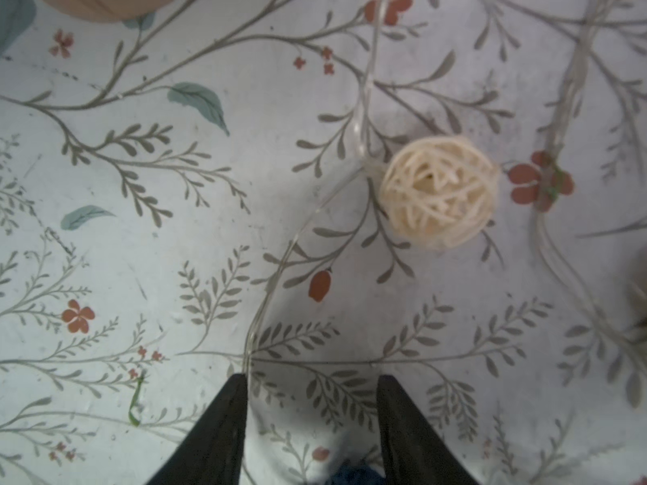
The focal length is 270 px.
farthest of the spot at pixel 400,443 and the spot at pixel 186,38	The spot at pixel 186,38
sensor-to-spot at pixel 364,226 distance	99 millimeters
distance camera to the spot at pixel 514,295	97 millimeters
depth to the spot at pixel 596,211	93 millimeters
